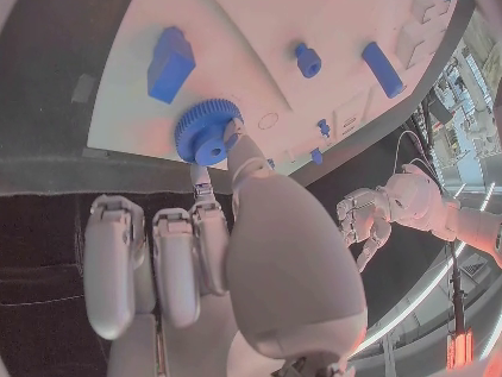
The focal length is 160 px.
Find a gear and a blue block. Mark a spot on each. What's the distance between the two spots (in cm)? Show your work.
Gear: pixel (206, 132), depth ~ 11.5 cm
Blue block: pixel (169, 63), depth ~ 5.2 cm
Offset across the image ~ 0.5 cm
Depth offset = 11.5 - 5.2 = 6.3 cm
Total distance = sqrt(offset across the image**2 + depth offset**2) = sqrt(0.5**2 + 6.3**2) = 6.3 cm
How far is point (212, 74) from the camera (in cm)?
9.2
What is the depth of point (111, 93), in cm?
7.0
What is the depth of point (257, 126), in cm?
16.7
